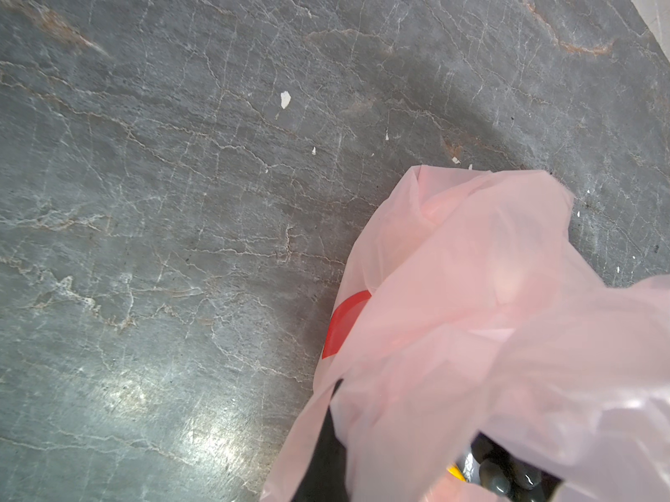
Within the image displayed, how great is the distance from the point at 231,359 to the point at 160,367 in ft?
0.12

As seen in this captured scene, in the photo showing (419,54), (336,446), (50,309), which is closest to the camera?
(336,446)

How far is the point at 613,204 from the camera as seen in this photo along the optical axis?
252mm

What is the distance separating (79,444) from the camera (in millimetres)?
154

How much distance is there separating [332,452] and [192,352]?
0.13 meters

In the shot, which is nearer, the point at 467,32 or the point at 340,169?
the point at 340,169

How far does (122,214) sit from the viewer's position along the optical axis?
0.16 meters

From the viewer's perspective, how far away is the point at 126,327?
158mm

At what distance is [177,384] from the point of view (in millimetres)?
164

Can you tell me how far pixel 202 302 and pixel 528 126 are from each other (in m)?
0.28

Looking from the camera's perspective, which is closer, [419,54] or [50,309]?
[50,309]

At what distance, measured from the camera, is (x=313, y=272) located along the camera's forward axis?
0.596 feet

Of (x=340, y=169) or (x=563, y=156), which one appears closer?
(x=340, y=169)

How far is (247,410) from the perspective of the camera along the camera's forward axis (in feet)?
0.57

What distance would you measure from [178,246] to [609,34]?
0.42 meters

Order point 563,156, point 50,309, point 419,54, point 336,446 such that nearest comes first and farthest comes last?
point 336,446, point 50,309, point 419,54, point 563,156

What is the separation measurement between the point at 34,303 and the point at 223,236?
0.09 meters

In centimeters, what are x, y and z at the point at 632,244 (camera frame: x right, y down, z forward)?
(29.6, -0.6, 25.9)

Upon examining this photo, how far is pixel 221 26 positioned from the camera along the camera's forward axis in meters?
0.17

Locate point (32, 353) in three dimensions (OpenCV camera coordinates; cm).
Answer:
(-14.6, 4.6, 14.9)

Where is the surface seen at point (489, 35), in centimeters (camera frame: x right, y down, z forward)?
(12.6, -16.4, 21.4)

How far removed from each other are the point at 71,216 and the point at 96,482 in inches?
5.01

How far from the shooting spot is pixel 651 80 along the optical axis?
26.7cm
